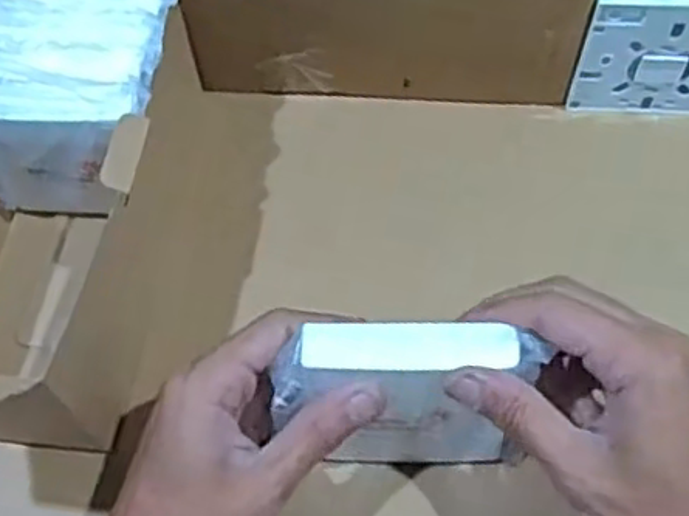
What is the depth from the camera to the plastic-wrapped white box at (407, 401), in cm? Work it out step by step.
Edges: (270, 365), (550, 363)
Real size across the view ≈ 12.1 cm
Apparent size = √((550 − 270)² + (365 − 363)²) = 280 px
Focal length ≈ 890 px
Depth = focal length × real size / apparent size = 890 × 12.1 / 280 = 38.5 cm
